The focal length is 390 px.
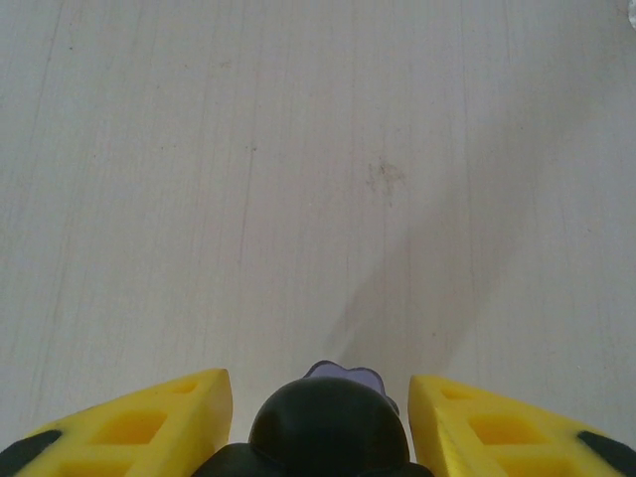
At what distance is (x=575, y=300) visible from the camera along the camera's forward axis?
0.127m

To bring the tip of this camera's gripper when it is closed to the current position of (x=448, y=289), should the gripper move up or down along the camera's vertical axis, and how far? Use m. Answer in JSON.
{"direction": "up", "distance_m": 0.020}

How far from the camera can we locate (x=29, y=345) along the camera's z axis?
0.132 meters

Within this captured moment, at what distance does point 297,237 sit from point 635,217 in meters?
0.116

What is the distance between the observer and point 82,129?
15.1 centimetres

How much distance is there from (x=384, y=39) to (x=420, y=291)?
0.327 ft

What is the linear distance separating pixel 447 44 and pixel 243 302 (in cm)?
12.5

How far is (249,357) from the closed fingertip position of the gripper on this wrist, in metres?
0.042

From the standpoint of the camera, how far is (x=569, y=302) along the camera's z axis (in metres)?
0.127

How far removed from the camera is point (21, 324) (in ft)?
0.440

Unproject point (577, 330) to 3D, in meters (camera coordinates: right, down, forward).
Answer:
(0.084, 0.029, 0.125)

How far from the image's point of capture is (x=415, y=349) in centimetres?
12.6

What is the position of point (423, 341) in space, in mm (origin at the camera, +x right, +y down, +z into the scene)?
(34, 32, 126)

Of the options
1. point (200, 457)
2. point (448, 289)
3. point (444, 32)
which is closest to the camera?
point (200, 457)

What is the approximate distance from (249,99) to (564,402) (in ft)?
0.491

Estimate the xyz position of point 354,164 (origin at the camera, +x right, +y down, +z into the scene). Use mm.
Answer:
(13, -28, 142)

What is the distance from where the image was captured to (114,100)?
153mm

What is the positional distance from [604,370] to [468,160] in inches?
3.16

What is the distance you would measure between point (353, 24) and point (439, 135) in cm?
5.9

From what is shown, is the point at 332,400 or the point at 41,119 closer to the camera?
the point at 332,400

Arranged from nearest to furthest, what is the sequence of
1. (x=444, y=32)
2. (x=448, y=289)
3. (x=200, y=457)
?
1. (x=200, y=457)
2. (x=448, y=289)
3. (x=444, y=32)

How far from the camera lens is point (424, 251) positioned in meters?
0.133

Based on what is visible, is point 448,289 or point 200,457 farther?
point 448,289

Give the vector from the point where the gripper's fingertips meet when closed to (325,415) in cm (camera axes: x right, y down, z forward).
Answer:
(0.1, -0.3, -1.8)

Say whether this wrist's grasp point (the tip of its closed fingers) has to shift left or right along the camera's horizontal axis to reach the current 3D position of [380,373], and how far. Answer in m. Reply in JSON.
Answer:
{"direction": "right", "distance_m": 0.019}

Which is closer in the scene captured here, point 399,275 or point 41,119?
point 399,275

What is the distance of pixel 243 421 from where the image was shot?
12.3 cm
